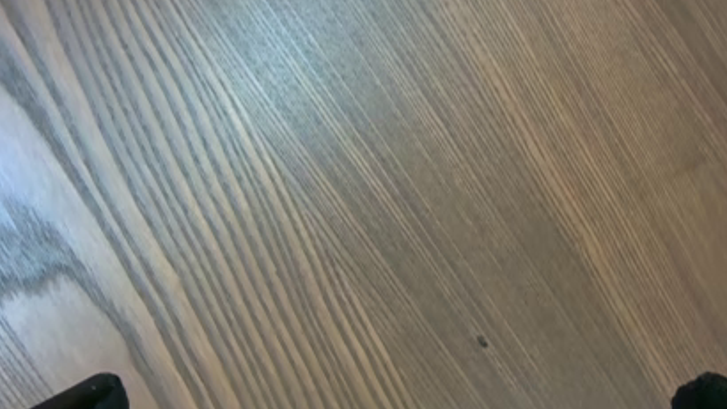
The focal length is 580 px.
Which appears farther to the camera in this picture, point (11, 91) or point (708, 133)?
point (708, 133)

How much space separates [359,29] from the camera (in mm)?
320

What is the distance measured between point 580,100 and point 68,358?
307 millimetres

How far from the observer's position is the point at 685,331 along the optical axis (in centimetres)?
32.1

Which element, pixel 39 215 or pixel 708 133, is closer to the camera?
pixel 39 215

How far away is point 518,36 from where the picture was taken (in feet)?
1.071

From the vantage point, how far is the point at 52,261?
30.1cm

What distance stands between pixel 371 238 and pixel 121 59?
160 mm

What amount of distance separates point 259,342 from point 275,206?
0.071 meters

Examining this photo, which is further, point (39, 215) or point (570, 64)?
point (570, 64)

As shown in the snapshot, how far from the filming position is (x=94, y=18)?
1.017 feet

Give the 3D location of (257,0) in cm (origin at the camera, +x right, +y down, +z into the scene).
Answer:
(-5.6, -11.0, 31.7)

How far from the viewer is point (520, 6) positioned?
32.8 centimetres

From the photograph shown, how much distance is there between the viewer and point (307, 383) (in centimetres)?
30.5

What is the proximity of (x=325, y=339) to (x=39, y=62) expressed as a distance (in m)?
0.204

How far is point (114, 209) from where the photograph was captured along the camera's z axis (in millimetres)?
304

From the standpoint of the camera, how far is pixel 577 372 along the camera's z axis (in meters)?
0.315

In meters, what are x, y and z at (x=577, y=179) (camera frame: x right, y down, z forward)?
(0.124, -0.014, 0.323)

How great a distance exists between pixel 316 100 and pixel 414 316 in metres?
0.128

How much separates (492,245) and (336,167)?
0.315 ft

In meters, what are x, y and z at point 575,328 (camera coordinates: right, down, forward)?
(0.120, 0.070, 0.317)
